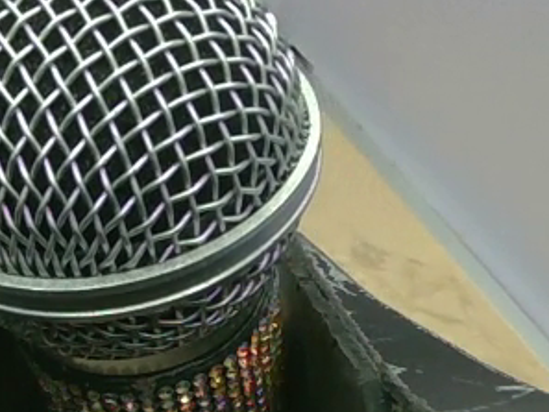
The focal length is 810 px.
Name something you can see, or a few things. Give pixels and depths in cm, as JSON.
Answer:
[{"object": "microphone", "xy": [106, 124], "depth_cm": 7.4}]

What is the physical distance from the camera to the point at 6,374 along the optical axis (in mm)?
104

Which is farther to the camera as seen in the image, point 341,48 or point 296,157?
point 341,48

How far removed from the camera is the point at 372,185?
678mm

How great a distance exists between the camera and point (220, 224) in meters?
0.08

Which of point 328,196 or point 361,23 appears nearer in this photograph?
point 328,196

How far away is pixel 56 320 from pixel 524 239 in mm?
578

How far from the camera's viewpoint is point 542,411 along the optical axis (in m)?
0.07

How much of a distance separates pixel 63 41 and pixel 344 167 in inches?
24.22

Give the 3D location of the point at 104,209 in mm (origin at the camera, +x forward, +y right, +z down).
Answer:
(76, -16, 0)

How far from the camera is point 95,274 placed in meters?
0.08

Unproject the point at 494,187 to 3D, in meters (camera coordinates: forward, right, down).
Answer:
(0.635, 0.163, -0.015)

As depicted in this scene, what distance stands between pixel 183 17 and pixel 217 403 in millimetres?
51

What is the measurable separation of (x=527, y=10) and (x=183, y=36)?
53.1cm

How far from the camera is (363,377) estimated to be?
0.269 feet

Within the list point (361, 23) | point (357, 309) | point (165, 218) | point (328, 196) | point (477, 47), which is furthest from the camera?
point (361, 23)

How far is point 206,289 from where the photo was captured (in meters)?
0.08

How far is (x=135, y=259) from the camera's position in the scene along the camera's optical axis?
79mm
